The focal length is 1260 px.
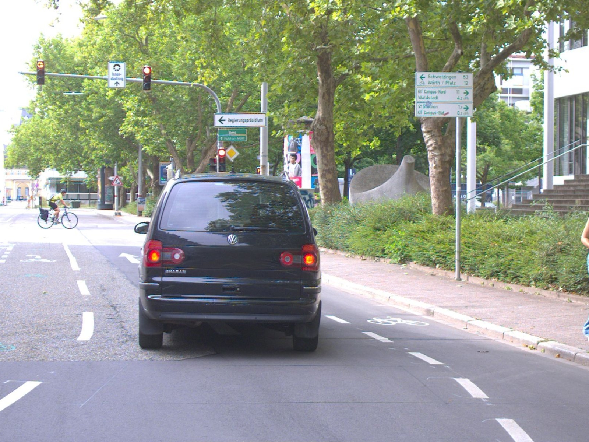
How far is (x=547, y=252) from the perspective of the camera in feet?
62.8

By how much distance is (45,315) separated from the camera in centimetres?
1549

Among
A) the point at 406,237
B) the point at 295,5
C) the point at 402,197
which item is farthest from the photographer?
the point at 295,5

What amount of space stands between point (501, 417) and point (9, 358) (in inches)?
187

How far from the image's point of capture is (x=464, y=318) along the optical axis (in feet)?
52.6

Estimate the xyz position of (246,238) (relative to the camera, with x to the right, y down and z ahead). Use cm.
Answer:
(-43, 16, 1137)

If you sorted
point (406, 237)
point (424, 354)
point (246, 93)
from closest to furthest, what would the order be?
1. point (424, 354)
2. point (406, 237)
3. point (246, 93)

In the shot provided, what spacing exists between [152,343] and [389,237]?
15419mm

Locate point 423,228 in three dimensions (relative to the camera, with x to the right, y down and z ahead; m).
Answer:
(2.53, 0.15, 24.94)

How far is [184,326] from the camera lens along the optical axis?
11.5m

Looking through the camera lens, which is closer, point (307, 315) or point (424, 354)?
point (307, 315)

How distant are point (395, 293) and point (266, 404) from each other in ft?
35.1

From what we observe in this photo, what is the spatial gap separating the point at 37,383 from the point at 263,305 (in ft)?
7.77

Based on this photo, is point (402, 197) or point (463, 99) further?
point (402, 197)

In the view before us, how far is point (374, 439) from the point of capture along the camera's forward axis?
317 inches

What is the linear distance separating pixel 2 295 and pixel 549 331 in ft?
26.4

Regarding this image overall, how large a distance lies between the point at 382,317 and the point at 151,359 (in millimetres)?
5579

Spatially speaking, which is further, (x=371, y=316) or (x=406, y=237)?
(x=406, y=237)

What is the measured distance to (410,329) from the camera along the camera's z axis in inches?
593

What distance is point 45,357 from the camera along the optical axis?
11.6 meters

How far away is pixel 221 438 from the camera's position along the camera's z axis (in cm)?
789

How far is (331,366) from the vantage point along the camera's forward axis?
11.4 meters

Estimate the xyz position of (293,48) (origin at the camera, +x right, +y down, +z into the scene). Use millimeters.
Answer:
(-33, -4634, 34151)
